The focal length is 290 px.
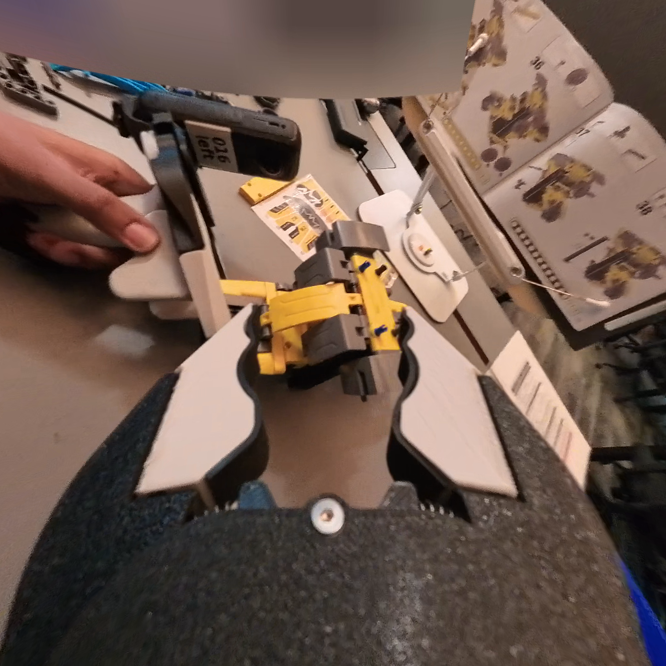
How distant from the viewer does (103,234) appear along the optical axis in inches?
6.96

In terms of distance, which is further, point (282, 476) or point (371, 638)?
point (282, 476)

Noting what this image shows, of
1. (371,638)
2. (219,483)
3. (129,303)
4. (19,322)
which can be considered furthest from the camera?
(129,303)

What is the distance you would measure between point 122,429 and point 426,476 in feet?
0.25

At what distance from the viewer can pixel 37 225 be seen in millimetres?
172

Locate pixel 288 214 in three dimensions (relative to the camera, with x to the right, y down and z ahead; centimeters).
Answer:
(-5.6, -14.6, 35.3)

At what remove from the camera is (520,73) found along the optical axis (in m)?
0.29

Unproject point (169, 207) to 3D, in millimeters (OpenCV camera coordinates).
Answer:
(-93, -72, 164)

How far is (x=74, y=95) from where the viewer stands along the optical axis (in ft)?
0.85

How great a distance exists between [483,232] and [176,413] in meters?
0.35

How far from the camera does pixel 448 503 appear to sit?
65 millimetres

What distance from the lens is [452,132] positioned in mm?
321

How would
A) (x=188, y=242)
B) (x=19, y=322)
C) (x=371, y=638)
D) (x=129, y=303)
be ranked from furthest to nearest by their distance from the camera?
(x=129, y=303) → (x=19, y=322) → (x=188, y=242) → (x=371, y=638)

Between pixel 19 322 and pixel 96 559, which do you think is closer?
pixel 96 559

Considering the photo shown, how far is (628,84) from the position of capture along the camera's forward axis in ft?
0.85

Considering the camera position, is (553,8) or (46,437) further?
(553,8)

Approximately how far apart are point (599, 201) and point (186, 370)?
1.247ft

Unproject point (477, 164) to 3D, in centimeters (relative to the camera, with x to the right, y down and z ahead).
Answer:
(15.9, -18.6, 31.6)

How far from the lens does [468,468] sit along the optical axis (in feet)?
0.21

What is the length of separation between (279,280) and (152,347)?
0.459 ft

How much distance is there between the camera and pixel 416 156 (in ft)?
7.65

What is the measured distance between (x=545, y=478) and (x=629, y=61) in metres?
0.40

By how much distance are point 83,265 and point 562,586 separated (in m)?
0.26
